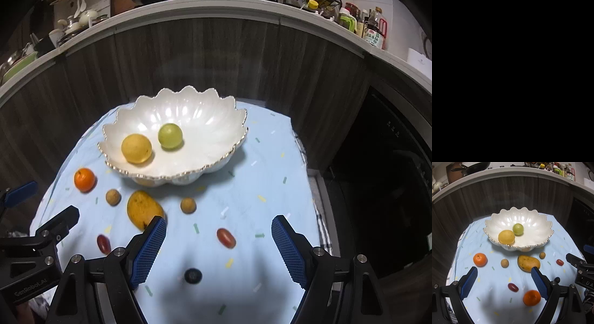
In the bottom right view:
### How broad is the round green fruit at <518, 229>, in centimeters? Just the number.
4.7

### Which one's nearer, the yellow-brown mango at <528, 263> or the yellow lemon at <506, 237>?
yellow-brown mango

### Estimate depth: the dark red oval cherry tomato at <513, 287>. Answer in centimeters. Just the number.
18.2

